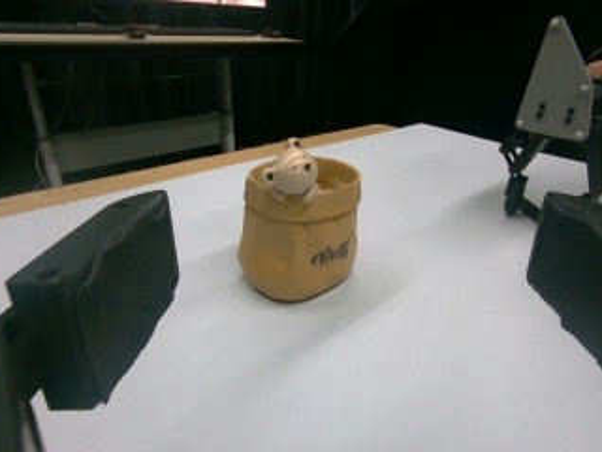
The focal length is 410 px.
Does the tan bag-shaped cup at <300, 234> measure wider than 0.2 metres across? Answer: Nope
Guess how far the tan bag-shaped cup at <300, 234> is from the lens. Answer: 253 millimetres
